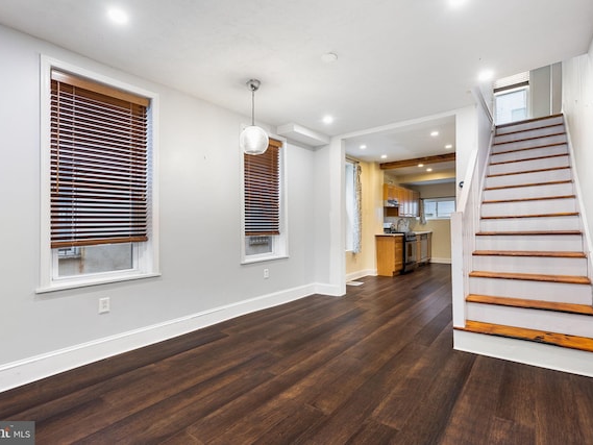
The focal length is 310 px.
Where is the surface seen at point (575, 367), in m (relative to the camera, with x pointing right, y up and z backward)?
(1.99, -1.03, -2.23)

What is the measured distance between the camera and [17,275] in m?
2.19

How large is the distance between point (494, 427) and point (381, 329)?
1.60 metres

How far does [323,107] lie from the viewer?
12.2 feet

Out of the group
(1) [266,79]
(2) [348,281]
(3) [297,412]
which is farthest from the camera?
(2) [348,281]

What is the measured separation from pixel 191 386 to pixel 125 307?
1066 mm

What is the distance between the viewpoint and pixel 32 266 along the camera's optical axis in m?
2.27

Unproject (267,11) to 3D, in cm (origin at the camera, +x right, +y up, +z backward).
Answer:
(-19, 139, -206)

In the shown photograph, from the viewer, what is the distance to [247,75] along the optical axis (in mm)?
2919

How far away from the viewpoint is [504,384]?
6.95 ft

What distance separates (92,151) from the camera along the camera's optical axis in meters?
2.61

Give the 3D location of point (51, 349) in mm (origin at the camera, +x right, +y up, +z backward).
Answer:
(-1824, -947, -2328)

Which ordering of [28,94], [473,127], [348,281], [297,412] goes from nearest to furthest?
1. [297,412]
2. [28,94]
3. [473,127]
4. [348,281]

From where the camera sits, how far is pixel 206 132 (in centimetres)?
349

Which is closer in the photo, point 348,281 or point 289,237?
point 289,237

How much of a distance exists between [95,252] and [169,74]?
1740mm

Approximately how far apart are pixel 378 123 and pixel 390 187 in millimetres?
3271

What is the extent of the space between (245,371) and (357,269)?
14.7 ft

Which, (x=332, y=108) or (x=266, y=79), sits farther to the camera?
(x=332, y=108)

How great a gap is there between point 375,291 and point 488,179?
2336 mm

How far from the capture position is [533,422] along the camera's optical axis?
1705 millimetres

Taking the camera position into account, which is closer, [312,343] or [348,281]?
[312,343]

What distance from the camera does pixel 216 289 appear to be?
11.7ft
